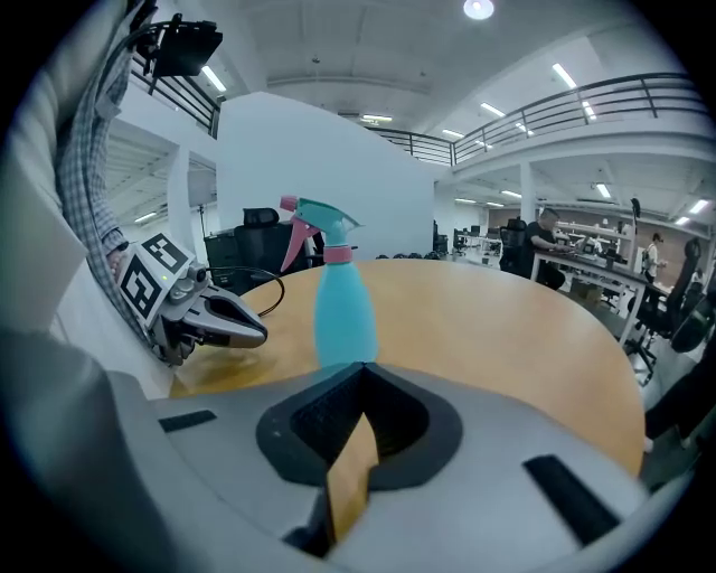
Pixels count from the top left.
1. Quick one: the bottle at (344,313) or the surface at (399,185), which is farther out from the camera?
the surface at (399,185)
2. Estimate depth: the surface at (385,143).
245.4 centimeters
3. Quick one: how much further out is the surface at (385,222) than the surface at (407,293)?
231.7 centimeters
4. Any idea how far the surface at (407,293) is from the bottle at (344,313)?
28.0 centimeters
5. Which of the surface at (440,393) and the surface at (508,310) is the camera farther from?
the surface at (508,310)
